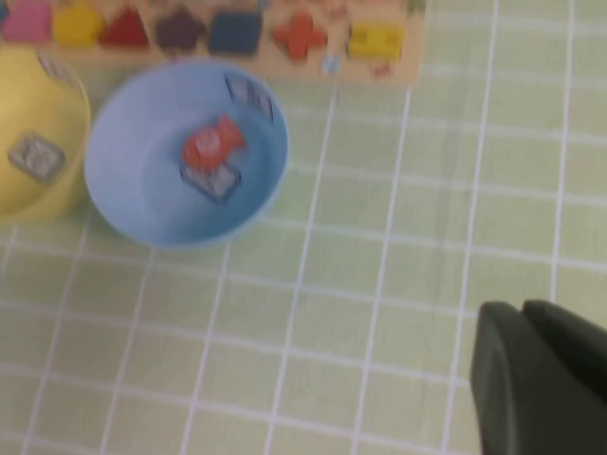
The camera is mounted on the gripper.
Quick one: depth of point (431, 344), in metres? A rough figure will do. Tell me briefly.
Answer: The camera is separated from point (431, 344) by 0.33 m.
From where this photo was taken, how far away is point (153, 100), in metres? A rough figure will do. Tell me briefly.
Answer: The depth of point (153, 100) is 0.38 m.
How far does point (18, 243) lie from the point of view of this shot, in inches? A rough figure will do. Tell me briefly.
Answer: In camera coordinates, point (18, 243) has a depth of 15 in.
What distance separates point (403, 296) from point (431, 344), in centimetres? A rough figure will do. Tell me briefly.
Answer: The distance of point (403, 296) from point (431, 344) is about 3 cm.
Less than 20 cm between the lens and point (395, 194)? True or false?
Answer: false
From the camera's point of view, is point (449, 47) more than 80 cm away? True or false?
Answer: false
